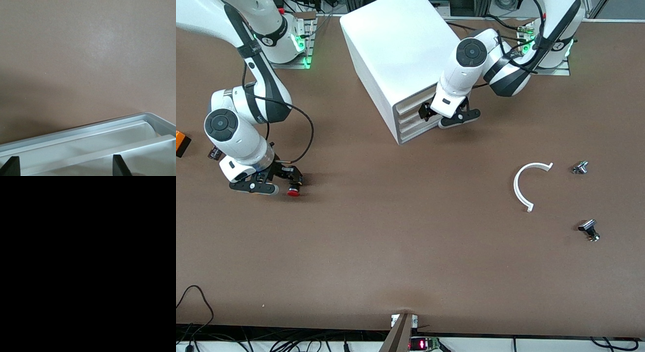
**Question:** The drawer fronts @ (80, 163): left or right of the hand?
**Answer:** right

